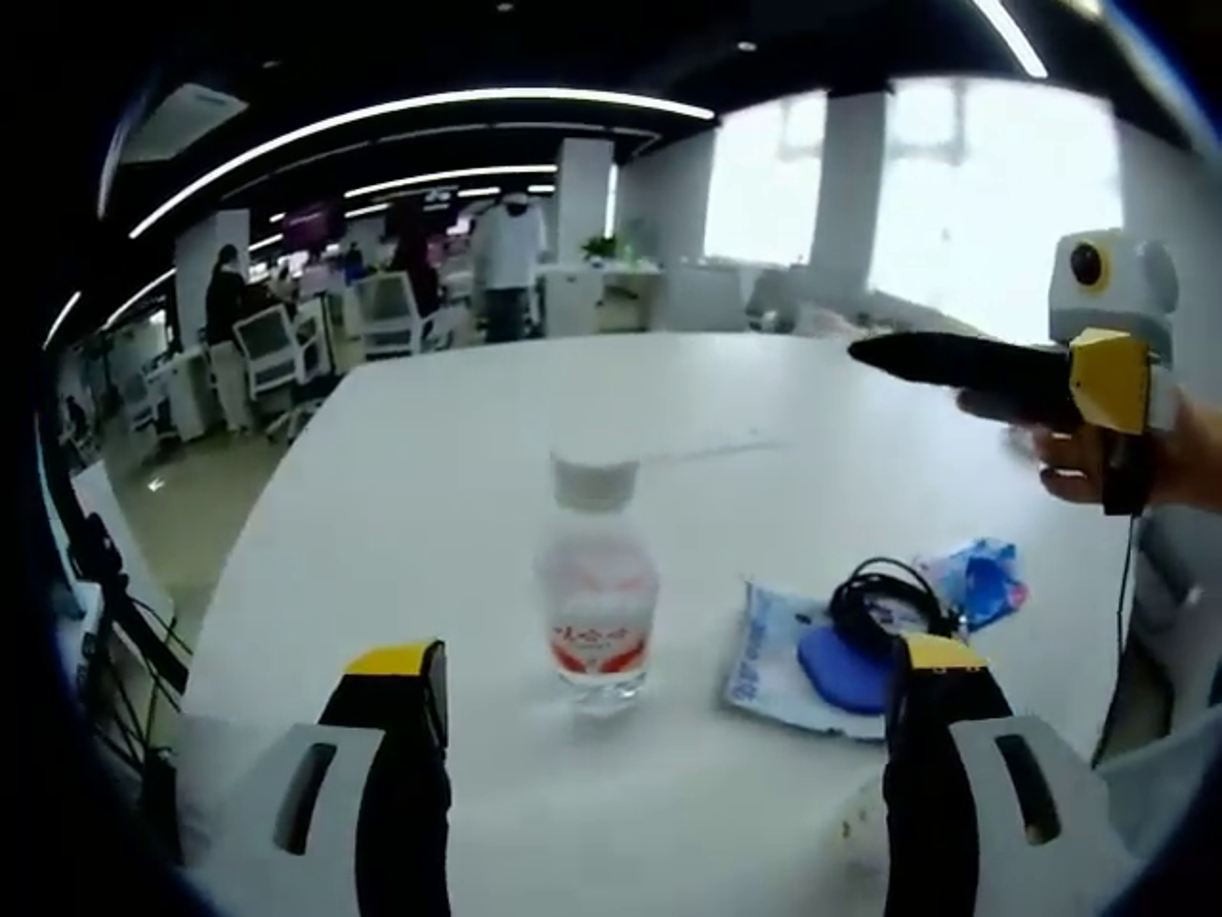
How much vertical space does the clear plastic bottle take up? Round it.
17 centimetres
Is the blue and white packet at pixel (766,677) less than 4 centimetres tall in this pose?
Yes
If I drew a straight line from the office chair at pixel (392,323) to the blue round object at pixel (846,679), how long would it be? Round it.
274 centimetres
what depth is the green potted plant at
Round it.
321 centimetres
